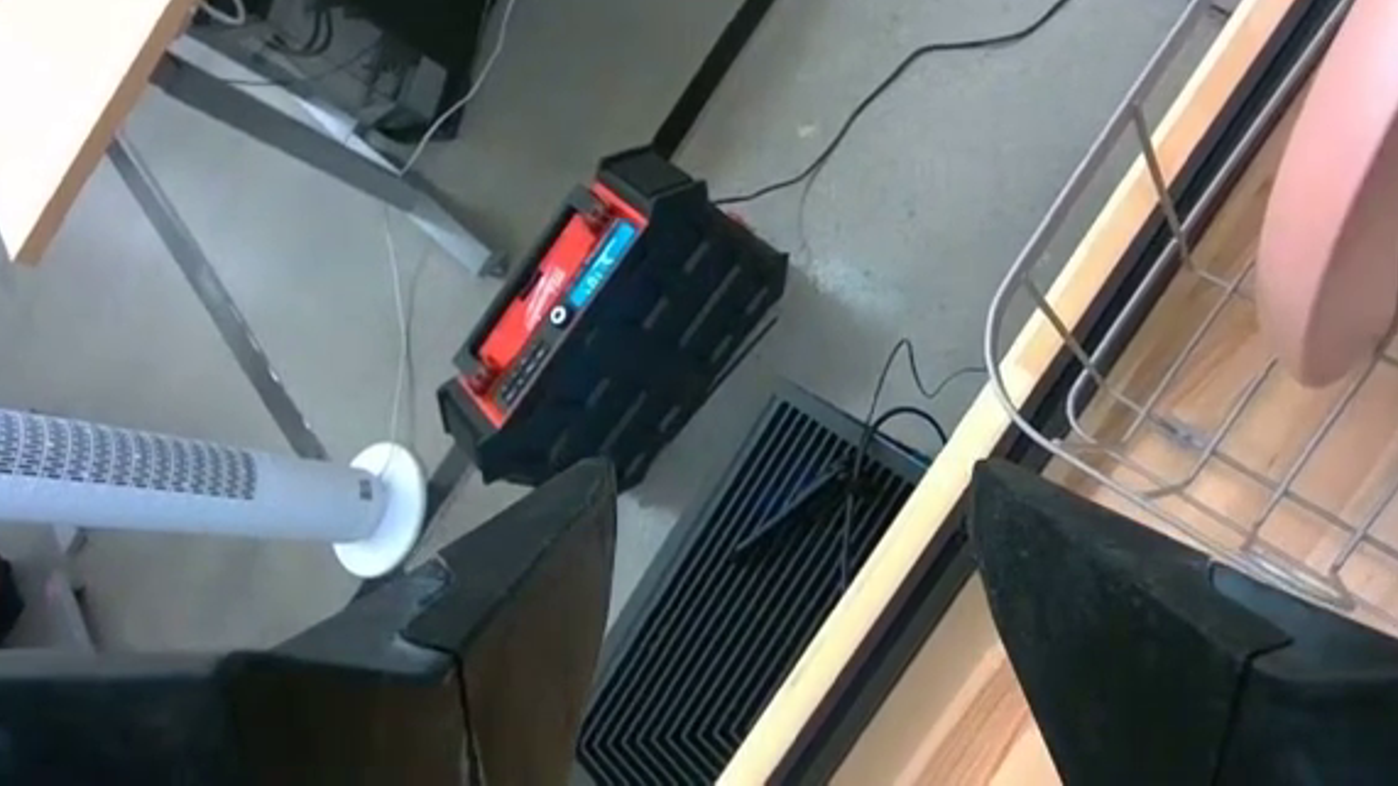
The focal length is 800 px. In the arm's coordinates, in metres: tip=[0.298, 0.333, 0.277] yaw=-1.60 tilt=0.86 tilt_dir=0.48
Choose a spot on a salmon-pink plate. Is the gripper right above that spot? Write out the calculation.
Salmon-pink plate: pixel (1391, 138)
Spot straight below the gripper: (1079, 605)
Offset right in the picture ≈ 0.105 m
Offset up in the picture ≈ 0.092 m
Picture right, in the arm's axes = (cos(yaw), sin(yaw)) = (cos(-1.60), sin(-1.60)) = (-0.029, -1.000)
Picture up, in the arm's axes = (-sin(yaw), cos(yaw)) = (1.000, -0.029)
Move = offset right * picture right + offset up * picture up = 0.105 * (-0.029, -1.000) + 0.092 * (1.000, -0.029) = (0.089, -0.108) m
Goal = tip + move = (0.298, 0.333) + (0.089, -0.108) = (0.387, 0.225) m
Length of the move = sqrt(0.089^2 + (-0.108)^2) = 0.140 m
Lined up (within 0.02 m)? 0.140 >= 0.02, so no
